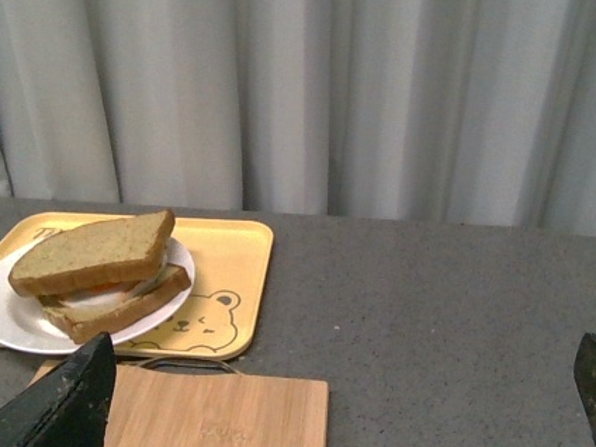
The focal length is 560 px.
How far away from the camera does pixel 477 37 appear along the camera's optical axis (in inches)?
25.36

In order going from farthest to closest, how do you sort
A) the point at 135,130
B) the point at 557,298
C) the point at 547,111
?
1. the point at 135,130
2. the point at 547,111
3. the point at 557,298

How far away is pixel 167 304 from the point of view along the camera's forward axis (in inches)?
20.13

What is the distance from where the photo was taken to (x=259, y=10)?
622 mm

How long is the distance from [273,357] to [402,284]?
0.570ft

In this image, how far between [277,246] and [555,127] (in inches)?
14.27

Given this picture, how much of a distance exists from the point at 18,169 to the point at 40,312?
30.0cm

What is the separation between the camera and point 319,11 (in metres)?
0.610

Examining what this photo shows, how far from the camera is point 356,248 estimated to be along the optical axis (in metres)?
0.661

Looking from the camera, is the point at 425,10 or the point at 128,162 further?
the point at 128,162

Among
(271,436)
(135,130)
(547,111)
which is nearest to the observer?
(271,436)

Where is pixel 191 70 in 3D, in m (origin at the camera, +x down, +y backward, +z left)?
(-0.172, -0.630, 0.120)

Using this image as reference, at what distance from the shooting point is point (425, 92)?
657 millimetres

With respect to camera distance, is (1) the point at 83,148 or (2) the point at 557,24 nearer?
(2) the point at 557,24

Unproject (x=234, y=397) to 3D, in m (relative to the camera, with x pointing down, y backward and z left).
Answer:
(0.137, -0.440, 0.050)

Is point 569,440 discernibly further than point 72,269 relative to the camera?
No

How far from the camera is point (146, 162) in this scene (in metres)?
0.715

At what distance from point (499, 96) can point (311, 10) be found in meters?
0.239

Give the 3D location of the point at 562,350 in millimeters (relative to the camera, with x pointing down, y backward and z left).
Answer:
(116, -513, -242)

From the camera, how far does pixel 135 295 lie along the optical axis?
502 millimetres

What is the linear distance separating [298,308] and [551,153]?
379 mm

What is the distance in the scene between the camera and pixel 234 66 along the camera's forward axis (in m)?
0.650

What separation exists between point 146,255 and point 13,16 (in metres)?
0.318
